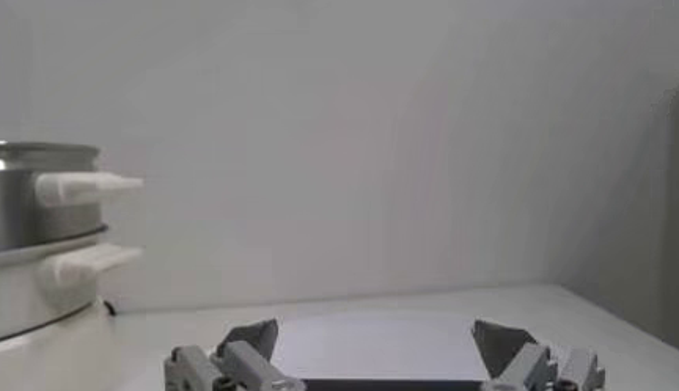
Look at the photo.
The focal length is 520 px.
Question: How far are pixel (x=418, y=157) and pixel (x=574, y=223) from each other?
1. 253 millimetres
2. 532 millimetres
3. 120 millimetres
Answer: 1

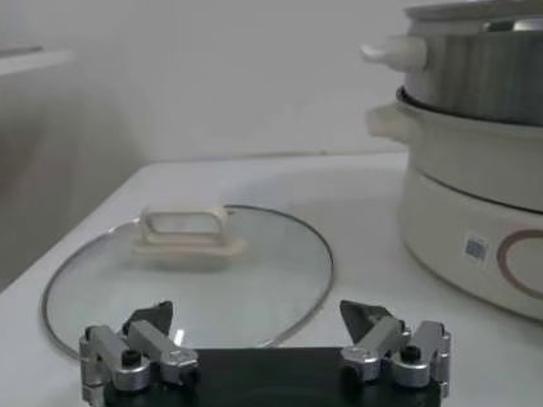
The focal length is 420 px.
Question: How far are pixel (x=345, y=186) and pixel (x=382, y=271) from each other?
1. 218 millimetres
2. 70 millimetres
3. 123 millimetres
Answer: 1

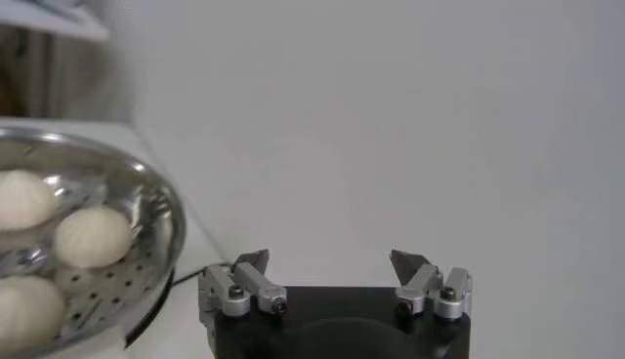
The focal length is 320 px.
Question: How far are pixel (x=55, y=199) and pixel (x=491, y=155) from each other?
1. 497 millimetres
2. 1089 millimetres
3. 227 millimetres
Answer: 1

